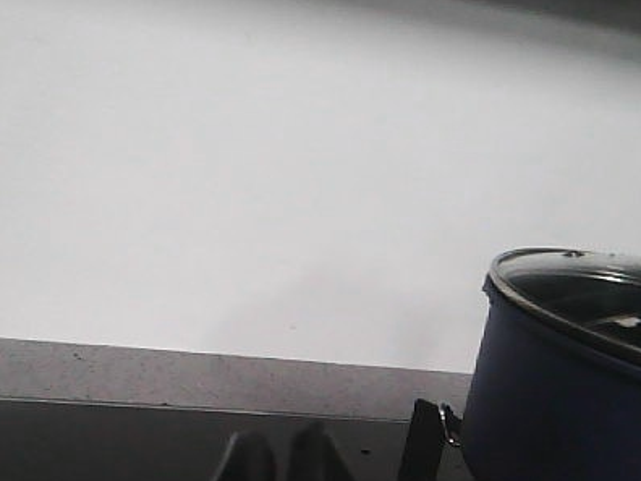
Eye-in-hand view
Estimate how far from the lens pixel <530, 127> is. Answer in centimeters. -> 59.4 cm
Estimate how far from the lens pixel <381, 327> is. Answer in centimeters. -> 61.2 cm
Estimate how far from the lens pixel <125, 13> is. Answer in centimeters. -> 49.7 cm
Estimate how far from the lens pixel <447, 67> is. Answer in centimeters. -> 56.4 cm
